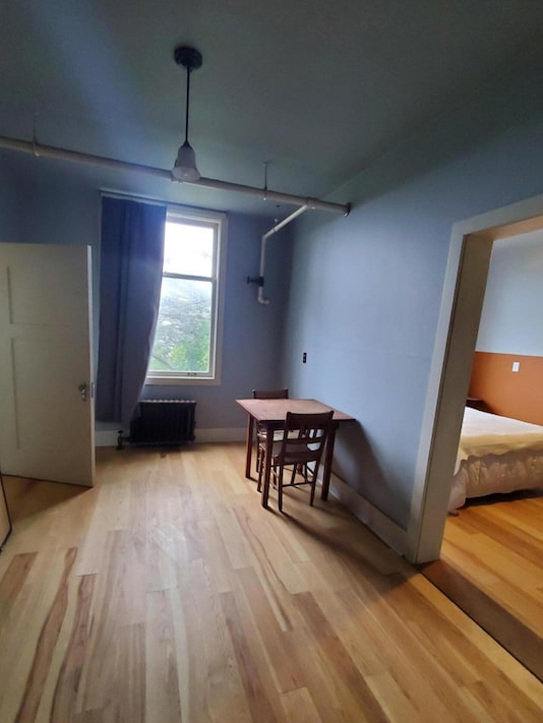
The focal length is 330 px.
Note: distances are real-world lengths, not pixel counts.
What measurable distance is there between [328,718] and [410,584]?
990 mm

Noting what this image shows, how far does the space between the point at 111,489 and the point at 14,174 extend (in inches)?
118

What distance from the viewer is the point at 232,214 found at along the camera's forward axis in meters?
4.03

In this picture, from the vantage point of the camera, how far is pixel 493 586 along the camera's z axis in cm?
196

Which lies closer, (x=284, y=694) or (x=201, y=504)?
(x=284, y=694)

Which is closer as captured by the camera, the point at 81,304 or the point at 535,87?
the point at 535,87

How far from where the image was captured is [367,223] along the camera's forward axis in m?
2.81

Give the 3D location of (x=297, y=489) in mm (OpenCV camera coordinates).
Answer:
(236, 1250, 3075)

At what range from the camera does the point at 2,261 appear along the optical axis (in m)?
2.64

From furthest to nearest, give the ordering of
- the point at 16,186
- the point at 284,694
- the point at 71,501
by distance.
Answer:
the point at 16,186 > the point at 71,501 > the point at 284,694

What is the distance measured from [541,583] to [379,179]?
2.93 metres

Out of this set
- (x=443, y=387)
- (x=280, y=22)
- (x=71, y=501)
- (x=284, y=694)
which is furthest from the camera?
(x=71, y=501)

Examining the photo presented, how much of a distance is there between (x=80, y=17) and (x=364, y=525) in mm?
3358

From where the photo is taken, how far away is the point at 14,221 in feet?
10.4

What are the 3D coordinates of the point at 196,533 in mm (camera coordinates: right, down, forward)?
(-539, 1235, 2205)

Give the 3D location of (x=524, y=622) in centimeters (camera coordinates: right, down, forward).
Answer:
(133, 139, 170)

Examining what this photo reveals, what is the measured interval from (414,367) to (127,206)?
10.6 ft

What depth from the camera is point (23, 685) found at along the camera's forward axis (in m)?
1.12

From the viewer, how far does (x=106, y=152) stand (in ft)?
8.84

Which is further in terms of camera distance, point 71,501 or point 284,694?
point 71,501

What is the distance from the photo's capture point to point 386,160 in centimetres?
260

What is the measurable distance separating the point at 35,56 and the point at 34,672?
2905 millimetres

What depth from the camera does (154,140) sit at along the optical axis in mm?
2504
